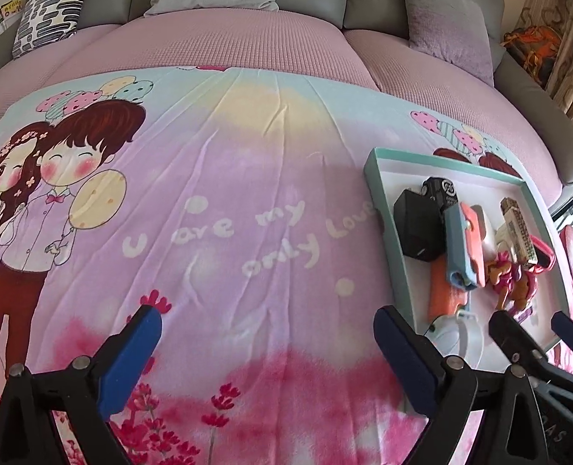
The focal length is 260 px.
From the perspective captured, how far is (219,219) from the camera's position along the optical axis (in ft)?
0.665

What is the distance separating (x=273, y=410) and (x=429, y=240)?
16.6cm

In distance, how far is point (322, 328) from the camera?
172 mm

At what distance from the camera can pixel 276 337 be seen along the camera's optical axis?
0.539ft

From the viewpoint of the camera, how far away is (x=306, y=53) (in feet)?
1.350

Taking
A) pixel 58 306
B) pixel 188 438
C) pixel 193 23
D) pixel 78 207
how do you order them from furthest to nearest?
pixel 193 23 → pixel 78 207 → pixel 58 306 → pixel 188 438

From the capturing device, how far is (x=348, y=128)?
0.282 m

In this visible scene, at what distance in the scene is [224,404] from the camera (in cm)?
13.5

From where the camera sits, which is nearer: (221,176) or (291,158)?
(221,176)

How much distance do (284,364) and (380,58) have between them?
67.1 cm

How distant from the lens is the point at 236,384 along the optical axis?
144 millimetres

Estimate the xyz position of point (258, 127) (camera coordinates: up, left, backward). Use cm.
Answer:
(11.2, 2.8, -26.1)

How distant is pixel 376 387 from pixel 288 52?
0.510 m

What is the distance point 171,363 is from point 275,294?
0.284 ft

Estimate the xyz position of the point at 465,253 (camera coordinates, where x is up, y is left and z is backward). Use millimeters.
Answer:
(-15, -133, -160)

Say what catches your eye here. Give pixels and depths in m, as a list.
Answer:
- cartoon-print blanket (224,180): 0.220 m

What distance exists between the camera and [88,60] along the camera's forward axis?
1.143 ft
